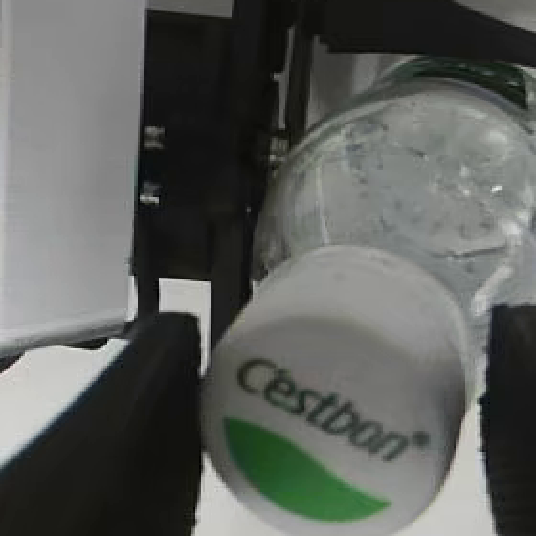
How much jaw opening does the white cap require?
2.9 cm
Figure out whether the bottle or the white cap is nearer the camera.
The white cap
